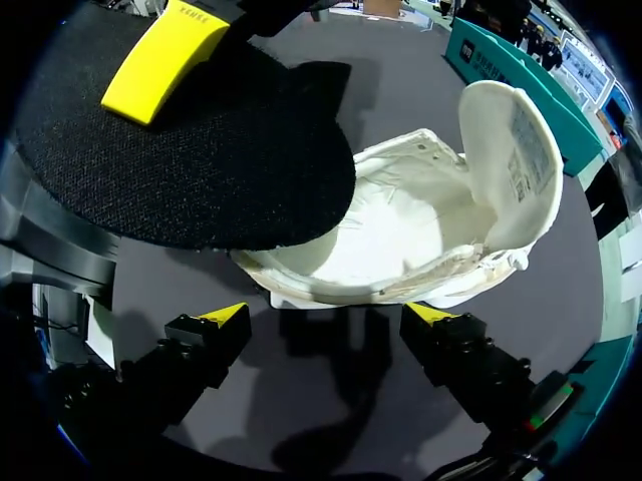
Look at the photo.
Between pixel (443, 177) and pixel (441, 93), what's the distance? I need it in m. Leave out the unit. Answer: 0.29
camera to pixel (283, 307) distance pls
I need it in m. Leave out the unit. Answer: 0.18
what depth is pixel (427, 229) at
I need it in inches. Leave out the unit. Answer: 6
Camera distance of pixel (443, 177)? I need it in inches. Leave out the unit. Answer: 5
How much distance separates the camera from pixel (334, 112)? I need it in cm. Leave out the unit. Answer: 27
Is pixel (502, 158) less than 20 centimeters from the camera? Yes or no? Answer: Yes.
